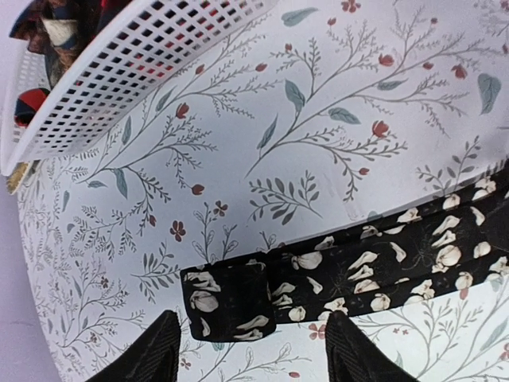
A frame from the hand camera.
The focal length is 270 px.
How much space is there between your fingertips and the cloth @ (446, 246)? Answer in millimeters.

121

